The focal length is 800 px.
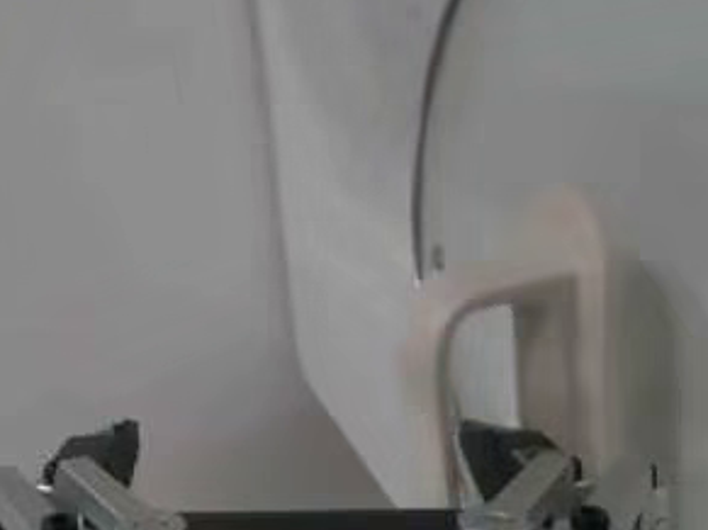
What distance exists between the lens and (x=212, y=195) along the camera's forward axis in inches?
22.93

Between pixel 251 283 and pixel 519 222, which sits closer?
pixel 519 222

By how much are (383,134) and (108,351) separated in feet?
1.031

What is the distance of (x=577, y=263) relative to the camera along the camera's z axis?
26.2 centimetres

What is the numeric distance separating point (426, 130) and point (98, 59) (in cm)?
29.4

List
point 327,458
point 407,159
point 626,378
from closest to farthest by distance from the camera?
point 626,378 → point 407,159 → point 327,458

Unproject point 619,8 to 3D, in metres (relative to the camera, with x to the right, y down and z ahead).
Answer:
(0.067, -0.066, 0.213)

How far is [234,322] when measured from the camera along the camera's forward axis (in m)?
0.616

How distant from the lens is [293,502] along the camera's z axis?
68.0 centimetres

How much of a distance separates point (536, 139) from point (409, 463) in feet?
0.740

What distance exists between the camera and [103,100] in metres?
0.535

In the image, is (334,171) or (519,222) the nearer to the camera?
(519,222)

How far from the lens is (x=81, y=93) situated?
52.8 centimetres

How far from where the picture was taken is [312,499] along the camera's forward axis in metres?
0.686

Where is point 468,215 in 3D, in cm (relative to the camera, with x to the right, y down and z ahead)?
(4.2, -1.9, 31.2)

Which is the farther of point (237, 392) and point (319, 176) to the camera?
point (237, 392)

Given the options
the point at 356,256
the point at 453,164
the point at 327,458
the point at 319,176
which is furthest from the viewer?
the point at 327,458

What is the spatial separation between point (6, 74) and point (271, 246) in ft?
0.745

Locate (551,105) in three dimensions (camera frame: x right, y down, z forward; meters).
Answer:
(0.058, -0.048, 0.249)

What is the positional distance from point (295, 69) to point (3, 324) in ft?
0.912

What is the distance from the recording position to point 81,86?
1.729 ft

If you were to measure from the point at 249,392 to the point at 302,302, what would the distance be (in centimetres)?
10.3

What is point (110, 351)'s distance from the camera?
0.586 meters
